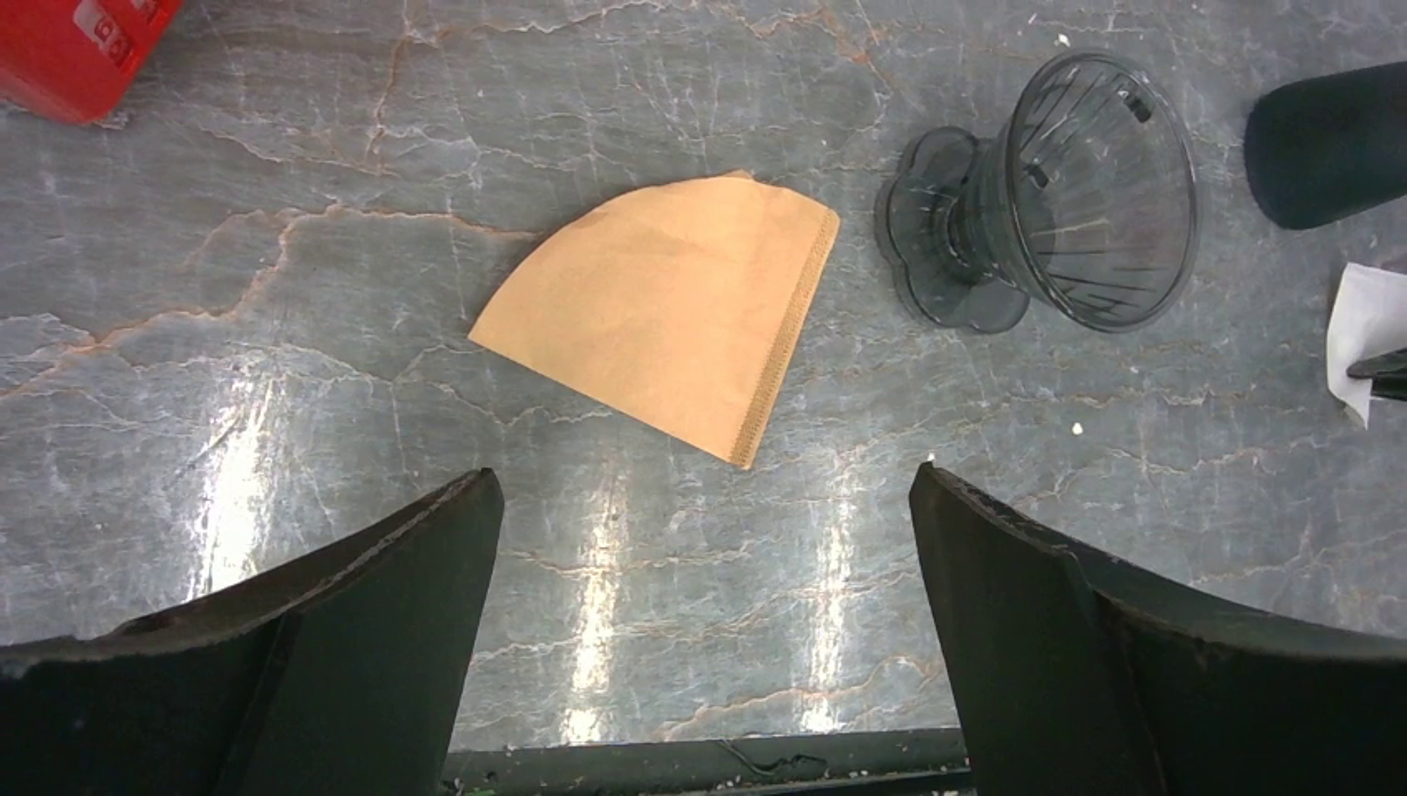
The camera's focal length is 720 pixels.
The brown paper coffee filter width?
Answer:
Close to 10.4 centimeters.
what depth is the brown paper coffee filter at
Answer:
I'd say 26.9 centimeters.
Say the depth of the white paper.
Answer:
48.8 centimeters.
